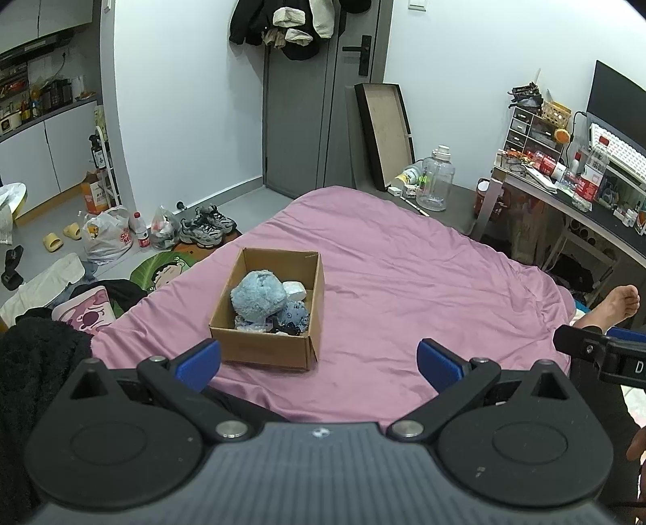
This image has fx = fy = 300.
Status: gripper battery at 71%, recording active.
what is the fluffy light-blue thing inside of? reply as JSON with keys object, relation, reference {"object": "fluffy light-blue thing", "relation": "in", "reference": "cardboard box"}
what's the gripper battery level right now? The gripper battery is at 71%.
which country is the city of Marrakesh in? Marrakesh is in Morocco.
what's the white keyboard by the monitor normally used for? Typing on a computer.
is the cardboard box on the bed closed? No, it's open.
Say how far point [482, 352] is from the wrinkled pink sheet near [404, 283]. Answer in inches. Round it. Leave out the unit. 9
